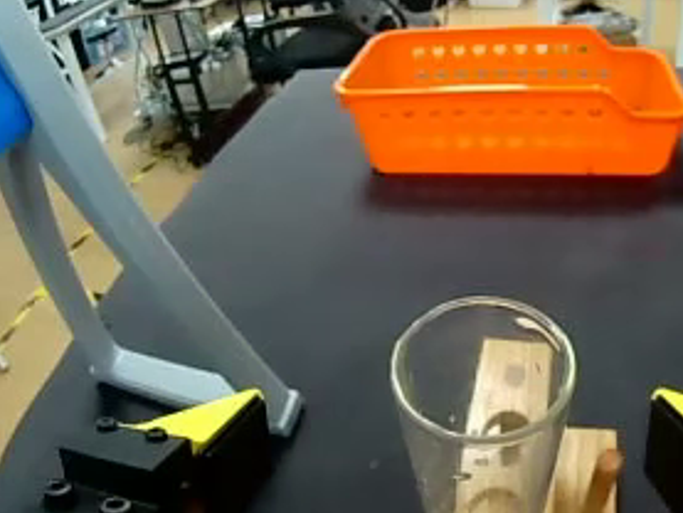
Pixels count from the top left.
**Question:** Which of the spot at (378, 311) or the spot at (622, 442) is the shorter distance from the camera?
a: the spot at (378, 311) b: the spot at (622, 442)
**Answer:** b

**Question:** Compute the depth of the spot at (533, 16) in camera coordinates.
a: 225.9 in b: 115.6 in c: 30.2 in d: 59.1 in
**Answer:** b

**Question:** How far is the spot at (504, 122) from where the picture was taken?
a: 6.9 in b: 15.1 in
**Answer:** b

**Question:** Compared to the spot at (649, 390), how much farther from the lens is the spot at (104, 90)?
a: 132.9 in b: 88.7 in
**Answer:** a

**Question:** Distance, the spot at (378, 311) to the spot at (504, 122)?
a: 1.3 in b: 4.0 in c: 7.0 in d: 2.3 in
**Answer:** c

